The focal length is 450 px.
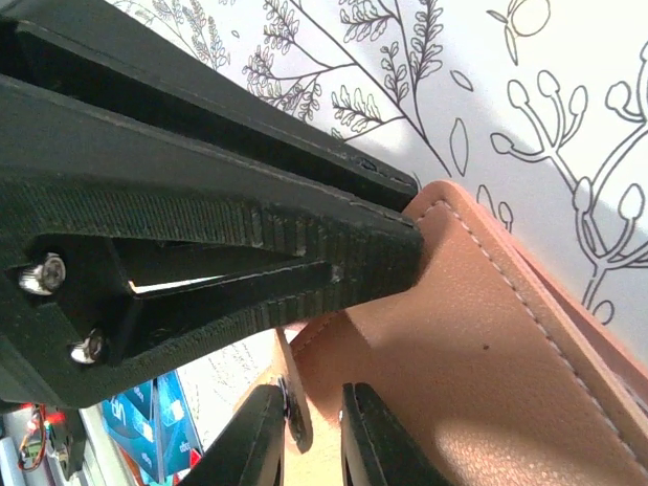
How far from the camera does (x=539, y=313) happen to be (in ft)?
0.23

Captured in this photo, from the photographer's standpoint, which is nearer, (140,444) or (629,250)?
(629,250)

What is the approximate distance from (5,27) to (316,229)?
6.1cm

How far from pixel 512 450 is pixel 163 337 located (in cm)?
6.5

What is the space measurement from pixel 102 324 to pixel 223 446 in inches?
1.45

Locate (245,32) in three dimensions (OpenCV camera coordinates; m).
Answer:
(-0.025, -0.066, 0.141)

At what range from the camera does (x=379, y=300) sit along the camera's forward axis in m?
0.09

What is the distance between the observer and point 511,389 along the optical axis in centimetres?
7.1

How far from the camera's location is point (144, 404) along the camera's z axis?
9.02 inches

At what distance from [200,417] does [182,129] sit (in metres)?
0.15

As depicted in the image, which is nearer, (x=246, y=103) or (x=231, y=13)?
(x=246, y=103)

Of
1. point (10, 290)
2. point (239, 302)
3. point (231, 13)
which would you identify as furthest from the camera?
point (231, 13)

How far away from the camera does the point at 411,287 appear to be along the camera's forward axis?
0.282 ft

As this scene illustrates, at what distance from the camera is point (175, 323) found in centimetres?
8.9

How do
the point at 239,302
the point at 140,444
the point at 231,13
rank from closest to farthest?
1. the point at 239,302
2. the point at 231,13
3. the point at 140,444

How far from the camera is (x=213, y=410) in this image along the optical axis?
186mm

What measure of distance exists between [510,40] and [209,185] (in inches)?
2.44

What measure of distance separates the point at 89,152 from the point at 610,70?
0.08 metres

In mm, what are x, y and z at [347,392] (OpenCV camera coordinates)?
(4, 29, 86)

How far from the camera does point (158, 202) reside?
6.3 cm

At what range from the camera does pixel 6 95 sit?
5.9cm

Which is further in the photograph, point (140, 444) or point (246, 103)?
point (140, 444)

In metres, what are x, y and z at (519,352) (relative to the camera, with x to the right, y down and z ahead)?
(0.031, 0.017, 0.071)
